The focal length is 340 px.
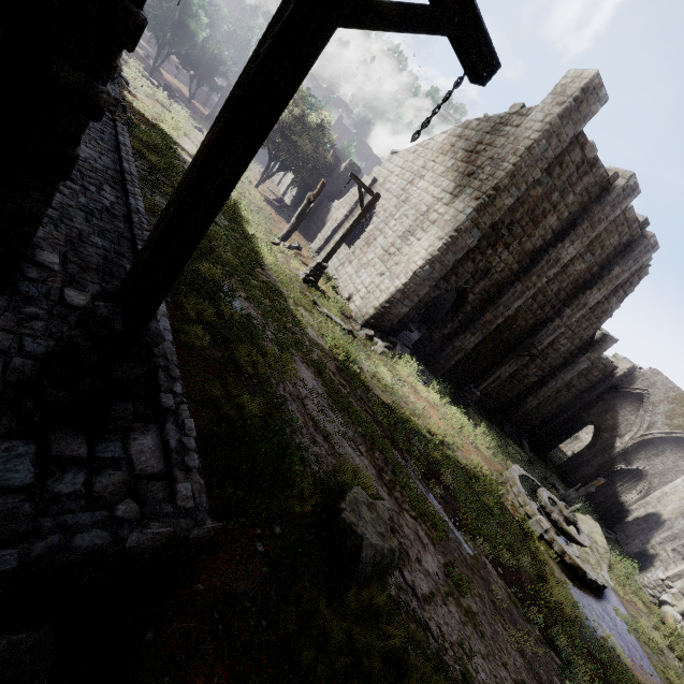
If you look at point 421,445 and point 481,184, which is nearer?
point 421,445

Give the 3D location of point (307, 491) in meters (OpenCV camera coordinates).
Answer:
(-0.54, 2.34, 5.39)

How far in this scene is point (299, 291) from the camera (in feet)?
44.5

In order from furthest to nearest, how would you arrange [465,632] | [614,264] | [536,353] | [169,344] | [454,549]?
[614,264] > [536,353] > [454,549] > [465,632] > [169,344]

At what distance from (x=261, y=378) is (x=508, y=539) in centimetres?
771

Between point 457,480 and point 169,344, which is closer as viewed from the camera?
point 169,344

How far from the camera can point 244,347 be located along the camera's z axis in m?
7.29

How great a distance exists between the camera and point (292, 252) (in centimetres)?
1744

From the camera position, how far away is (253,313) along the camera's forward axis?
904 cm

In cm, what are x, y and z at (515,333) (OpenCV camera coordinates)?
(973, -48, 1923)

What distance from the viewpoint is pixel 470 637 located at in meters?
5.57

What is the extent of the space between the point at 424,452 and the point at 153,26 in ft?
145

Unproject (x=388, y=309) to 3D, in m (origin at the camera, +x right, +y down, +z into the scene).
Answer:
(2.07, -1.44, 15.43)

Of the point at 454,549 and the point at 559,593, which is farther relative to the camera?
the point at 559,593

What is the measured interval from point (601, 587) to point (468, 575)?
7.21 m

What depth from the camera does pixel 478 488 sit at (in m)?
10.1

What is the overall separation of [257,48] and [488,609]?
8673 mm

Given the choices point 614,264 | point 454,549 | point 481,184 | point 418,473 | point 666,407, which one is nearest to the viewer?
point 454,549

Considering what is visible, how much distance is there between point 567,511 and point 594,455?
58.4ft

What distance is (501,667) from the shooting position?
554 centimetres

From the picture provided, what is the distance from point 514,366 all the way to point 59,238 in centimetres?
2131

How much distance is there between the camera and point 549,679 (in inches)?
238

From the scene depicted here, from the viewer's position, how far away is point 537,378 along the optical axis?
74.0ft
